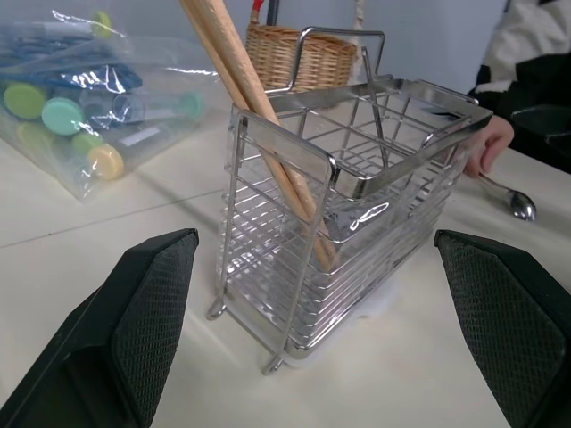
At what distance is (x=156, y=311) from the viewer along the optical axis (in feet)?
0.238

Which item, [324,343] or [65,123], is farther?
[65,123]

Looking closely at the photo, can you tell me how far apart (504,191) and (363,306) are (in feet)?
1.109

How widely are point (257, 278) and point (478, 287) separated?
14.4 cm

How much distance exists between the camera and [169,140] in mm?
410

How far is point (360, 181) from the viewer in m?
0.135

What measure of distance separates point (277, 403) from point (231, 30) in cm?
18.8

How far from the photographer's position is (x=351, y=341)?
0.236m

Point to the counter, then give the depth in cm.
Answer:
(108, 232), 28.1 cm

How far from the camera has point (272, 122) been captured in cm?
15.6

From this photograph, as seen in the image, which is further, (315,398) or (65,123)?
(65,123)

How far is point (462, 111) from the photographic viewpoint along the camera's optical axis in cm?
27.1

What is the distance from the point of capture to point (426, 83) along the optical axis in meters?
0.282

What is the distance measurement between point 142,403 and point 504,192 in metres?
0.529

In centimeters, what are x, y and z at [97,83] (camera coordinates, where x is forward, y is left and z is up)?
(34.3, 18.0, 13.1)

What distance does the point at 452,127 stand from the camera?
205 millimetres

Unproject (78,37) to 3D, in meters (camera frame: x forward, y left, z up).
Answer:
(0.428, 0.248, 0.220)

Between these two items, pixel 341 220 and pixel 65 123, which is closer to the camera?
pixel 341 220
